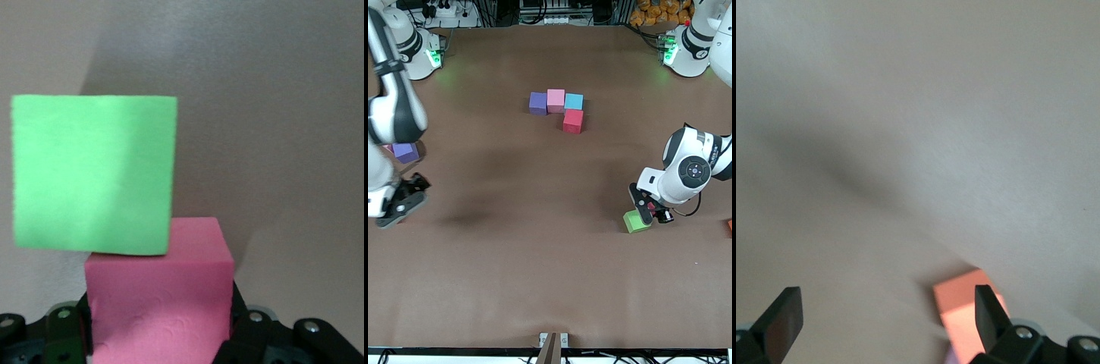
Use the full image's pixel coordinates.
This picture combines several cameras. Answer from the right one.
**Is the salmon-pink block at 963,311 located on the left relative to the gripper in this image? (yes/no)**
No

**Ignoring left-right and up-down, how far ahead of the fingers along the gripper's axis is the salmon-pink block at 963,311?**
Estimated 0.103 m.

